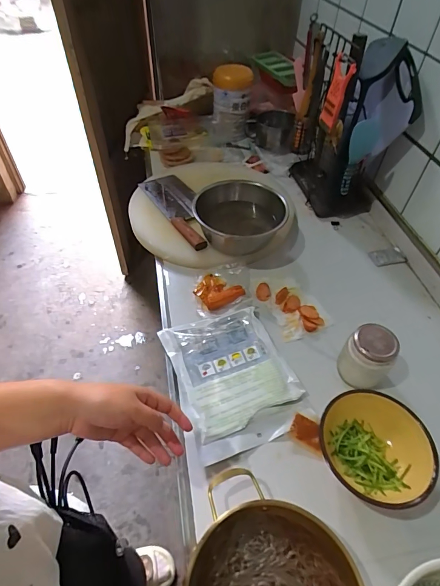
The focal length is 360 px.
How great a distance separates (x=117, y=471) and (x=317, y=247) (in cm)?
117.9

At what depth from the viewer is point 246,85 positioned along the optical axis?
3.844ft

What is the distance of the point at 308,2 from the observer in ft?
5.62

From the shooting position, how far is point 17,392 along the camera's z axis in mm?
393

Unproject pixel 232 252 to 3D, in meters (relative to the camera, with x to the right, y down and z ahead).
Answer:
(0.030, -0.098, 0.874)

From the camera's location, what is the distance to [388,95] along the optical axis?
0.87 meters

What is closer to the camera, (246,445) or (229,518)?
(229,518)

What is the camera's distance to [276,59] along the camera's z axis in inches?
44.83

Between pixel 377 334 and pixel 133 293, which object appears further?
pixel 133 293

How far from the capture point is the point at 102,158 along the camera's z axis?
1.50 meters

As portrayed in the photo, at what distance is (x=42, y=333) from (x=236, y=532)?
5.477ft

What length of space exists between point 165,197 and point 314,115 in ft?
1.60

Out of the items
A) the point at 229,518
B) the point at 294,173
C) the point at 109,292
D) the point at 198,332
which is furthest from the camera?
the point at 109,292

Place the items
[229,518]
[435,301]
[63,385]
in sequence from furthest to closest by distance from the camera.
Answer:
[435,301] → [229,518] → [63,385]

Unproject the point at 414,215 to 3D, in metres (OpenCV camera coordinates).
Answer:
(0.491, -0.195, 0.906)

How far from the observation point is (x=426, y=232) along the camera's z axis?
860 millimetres

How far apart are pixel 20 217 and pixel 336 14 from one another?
2044 millimetres

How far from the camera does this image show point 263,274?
2.883ft

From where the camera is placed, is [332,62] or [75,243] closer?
[332,62]

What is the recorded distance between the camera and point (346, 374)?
2.169 ft

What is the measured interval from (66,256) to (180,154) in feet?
4.31

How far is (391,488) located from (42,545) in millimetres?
477

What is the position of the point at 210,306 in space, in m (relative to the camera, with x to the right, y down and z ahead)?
(-0.023, 0.029, 0.808)
